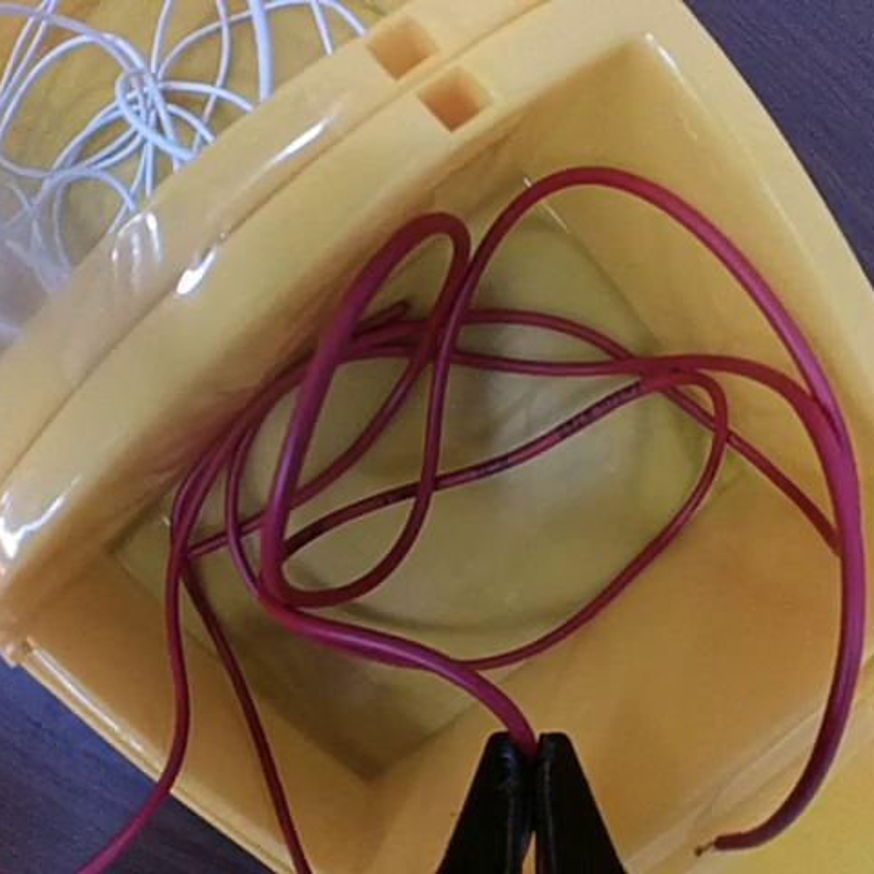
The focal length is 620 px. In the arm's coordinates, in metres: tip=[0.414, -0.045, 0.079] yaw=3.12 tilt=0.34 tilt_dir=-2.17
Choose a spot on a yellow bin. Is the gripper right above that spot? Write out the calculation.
Yellow bin: pixel (687, 696)
Spot straight below the gripper: (477, 611)
Error right in the image ~ 0.037 m
Error up in the image ~ -0.002 m
Image right, in the arm's axes = (cos(yaw), sin(yaw)) = (cos(3.12), sin(3.12)) = (-1.000, 0.022)
Image up, in the arm's axes = (-sin(yaw), cos(yaw)) = (-0.022, -1.000)
Move = error right * image right + error up * image up = 0.037 * (-1.000, 0.022) + (-0.002) * (-0.022, -1.000) = (-0.037, 0.003) m
New position = tip + move = (0.414, -0.045) + (-0.037, 0.003) = (0.377, -0.042) m
Distance to move = sqrt((-0.037)**2 + 0.003**2) = 0.037 m
Lined up (within 0.02 m)? 0.037 >= 0.02, so no
